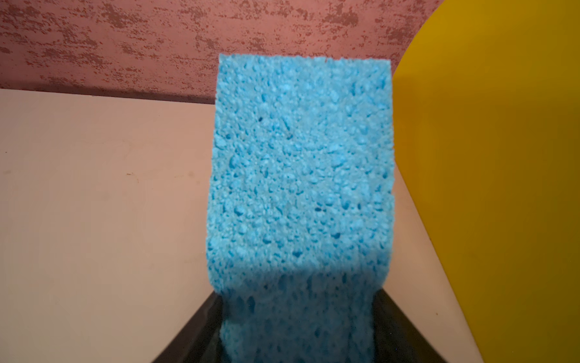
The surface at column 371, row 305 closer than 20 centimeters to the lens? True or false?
true
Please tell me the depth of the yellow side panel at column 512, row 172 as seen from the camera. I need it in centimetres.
9.6 centimeters
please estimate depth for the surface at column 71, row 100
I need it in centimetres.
19.9 centimeters
